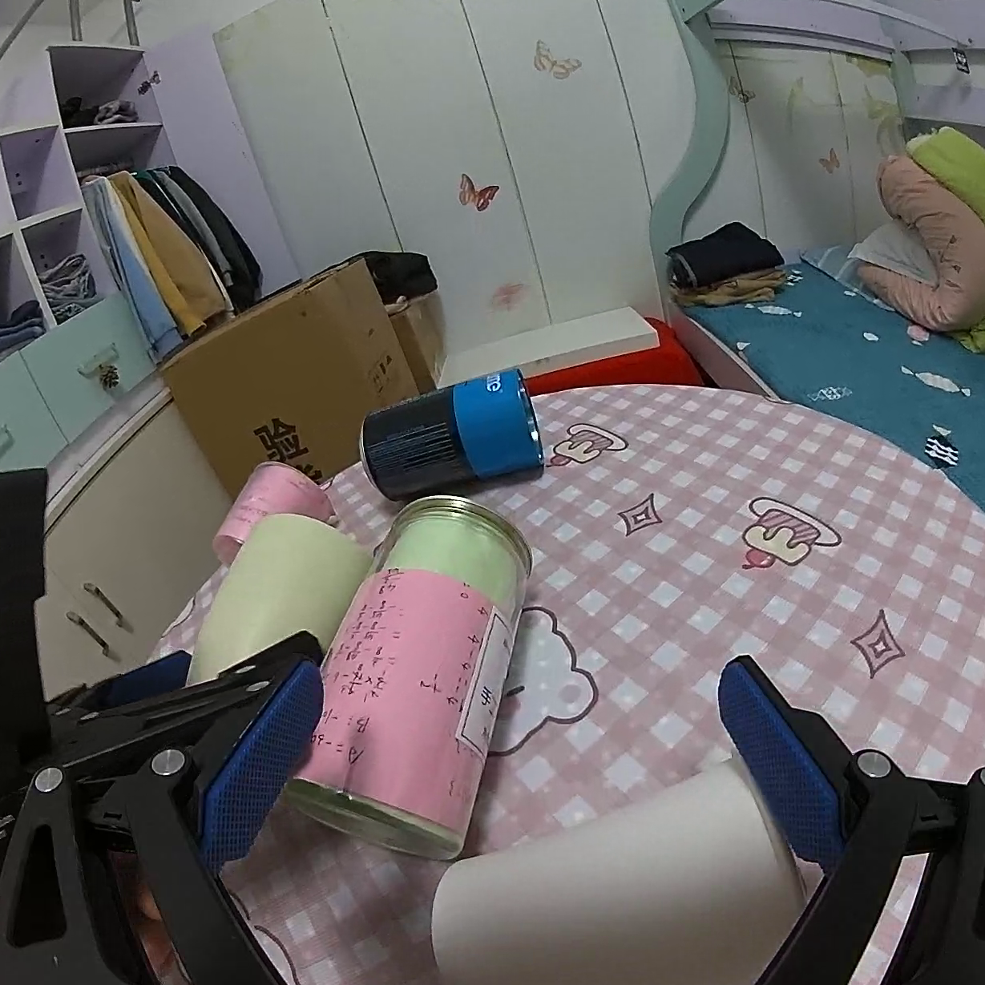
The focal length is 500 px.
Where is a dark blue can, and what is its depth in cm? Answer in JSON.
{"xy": [445, 439], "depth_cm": 29.6}
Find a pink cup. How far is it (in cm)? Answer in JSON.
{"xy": [276, 486], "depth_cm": 30.4}
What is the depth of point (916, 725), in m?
0.130
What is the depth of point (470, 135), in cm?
113.2
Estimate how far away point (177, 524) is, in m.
0.869
